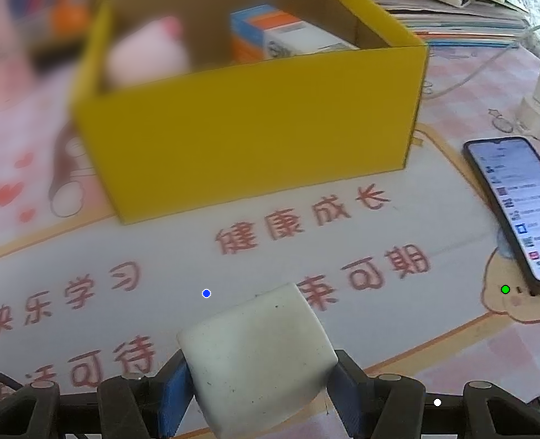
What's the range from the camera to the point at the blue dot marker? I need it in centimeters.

27.7 cm

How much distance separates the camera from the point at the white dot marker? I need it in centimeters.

8.5 cm

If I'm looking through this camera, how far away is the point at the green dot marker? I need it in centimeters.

26.6 cm

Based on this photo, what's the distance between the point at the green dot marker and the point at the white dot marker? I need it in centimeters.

22.6 cm

